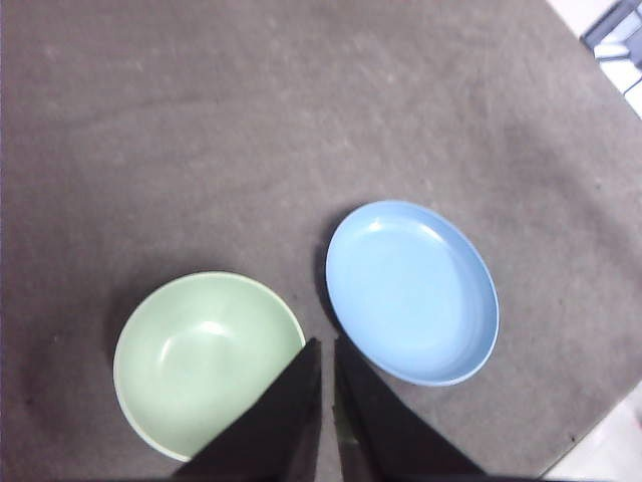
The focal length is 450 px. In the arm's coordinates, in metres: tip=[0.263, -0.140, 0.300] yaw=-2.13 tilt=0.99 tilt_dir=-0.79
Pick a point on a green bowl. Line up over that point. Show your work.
Green bowl: pixel (213, 336)
Going straight down, the gripper lands at: (208, 478)
Offset right in the image ≈ -0.012 m
Offset up in the image ≈ 0.106 m
Image right, in the arm's axes = (cos(yaw), sin(yaw)) = (cos(-2.13), sin(-2.13)) = (-0.531, -0.848)
Image up, in the arm's axes = (-sin(yaw), cos(yaw)) = (0.848, -0.531)
Move = offset right * image right + offset up * image up = -0.012 * (-0.531, -0.848) + 0.106 * (0.848, -0.531) = (0.096, -0.046) m
Goal = tip + move = (0.263, -0.140) + (0.096, -0.046) = (0.359, -0.186) m
Length of the move = sqrt(0.096^2 + (-0.046)^2) = 0.106 m
Lined up before the move (within 0.02 m)? 0.106 >= 0.02, so no
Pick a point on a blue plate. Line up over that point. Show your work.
Blue plate: pixel (413, 296)
Going straight down, the gripper lands at: (208, 478)
Offset right in the image ≈ 0.186 m
Offset up in the image ≈ 0.176 m
Image right, in the arm's axes = (cos(yaw), sin(yaw)) = (cos(-2.13), sin(-2.13)) = (-0.531, -0.848)
Image up, in the arm's axes = (-sin(yaw), cos(yaw)) = (0.848, -0.531)
Move = offset right * image right + offset up * image up = 0.186 * (-0.531, -0.848) + 0.176 * (0.848, -0.531) = (0.050, -0.251) m
Goal = tip + move = (0.263, -0.140) + (0.050, -0.251) = (0.313, -0.391) m
Length of the move = sqrt(0.050^2 + (-0.251)^2) = 0.256 m
Lined up before the move (within 0.02 m)? 0.256 >= 0.02, so no
